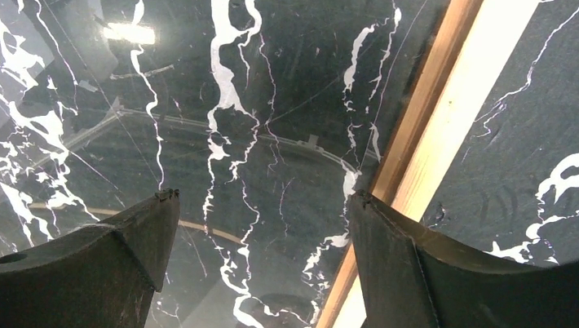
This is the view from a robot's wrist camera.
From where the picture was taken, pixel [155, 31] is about 14 cm away.
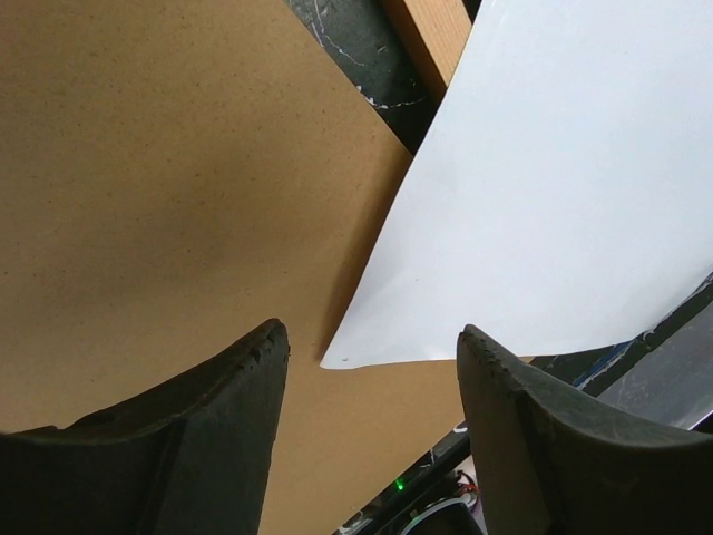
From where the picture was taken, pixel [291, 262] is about 18 cm away.
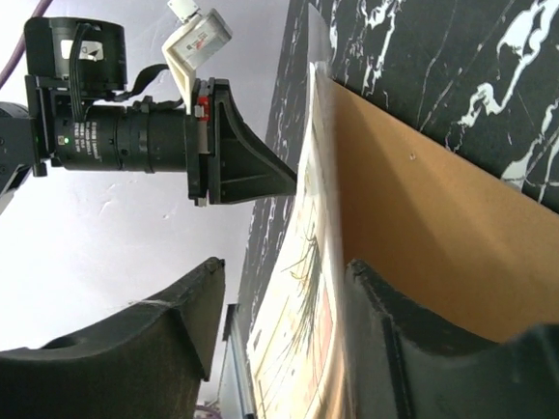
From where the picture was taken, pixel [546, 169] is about 15 cm away.
